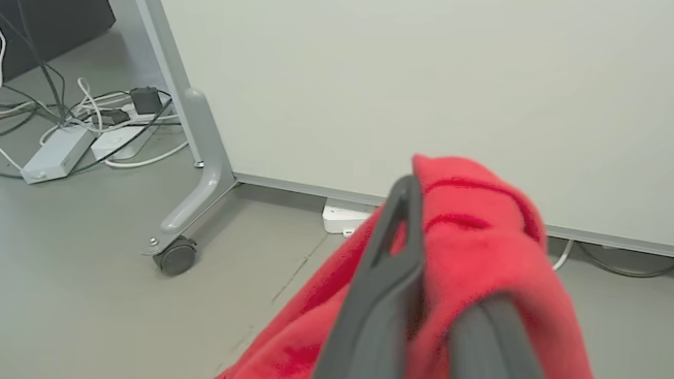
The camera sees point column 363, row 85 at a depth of 69.6 cm.
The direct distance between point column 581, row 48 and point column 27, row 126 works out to 143.1 cm.
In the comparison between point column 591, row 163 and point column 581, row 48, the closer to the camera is point column 581, row 48.
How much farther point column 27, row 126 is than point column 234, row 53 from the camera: 69.1 cm.
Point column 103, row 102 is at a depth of 145.0 cm.
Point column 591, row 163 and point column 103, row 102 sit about 128.0 cm from each other.
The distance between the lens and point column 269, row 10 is 69.8 cm.
